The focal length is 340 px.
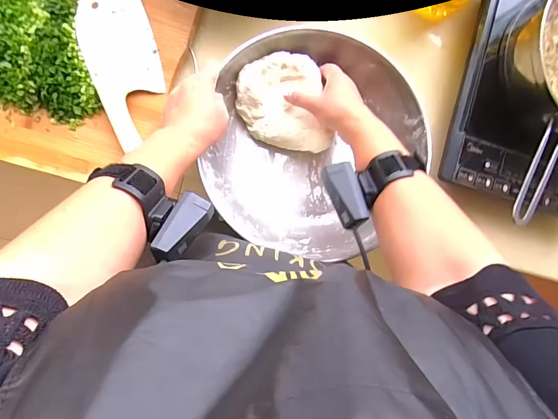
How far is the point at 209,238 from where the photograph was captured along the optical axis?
1.314ft

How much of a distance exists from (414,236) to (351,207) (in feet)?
0.221

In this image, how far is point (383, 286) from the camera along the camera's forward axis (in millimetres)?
210

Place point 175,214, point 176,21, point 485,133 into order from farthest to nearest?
1. point 485,133
2. point 176,21
3. point 175,214

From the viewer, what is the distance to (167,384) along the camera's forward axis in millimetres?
131

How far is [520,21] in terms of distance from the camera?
51.0 cm

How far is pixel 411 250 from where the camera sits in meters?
0.309

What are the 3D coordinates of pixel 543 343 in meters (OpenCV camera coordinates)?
(0.156, 0.079, 0.203)

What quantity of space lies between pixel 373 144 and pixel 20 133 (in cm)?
45.4

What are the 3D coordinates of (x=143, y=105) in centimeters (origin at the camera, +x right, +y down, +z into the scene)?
(-18.5, -14.2, 47.0)

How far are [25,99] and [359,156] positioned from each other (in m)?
0.425

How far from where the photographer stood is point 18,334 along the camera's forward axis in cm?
18.0

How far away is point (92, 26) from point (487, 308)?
53.7 centimetres

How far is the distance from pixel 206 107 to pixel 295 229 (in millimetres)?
211

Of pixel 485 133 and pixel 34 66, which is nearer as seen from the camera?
pixel 34 66

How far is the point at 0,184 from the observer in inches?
46.89

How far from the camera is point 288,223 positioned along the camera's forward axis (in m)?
0.504

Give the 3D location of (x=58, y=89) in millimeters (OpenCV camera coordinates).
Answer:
(-280, -152, 437)

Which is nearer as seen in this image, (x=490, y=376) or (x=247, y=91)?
(x=490, y=376)

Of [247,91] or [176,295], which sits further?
[247,91]

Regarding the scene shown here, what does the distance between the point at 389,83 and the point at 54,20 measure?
0.447 m

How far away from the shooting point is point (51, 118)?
457 millimetres

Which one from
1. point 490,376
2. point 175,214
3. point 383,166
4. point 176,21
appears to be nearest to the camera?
point 490,376
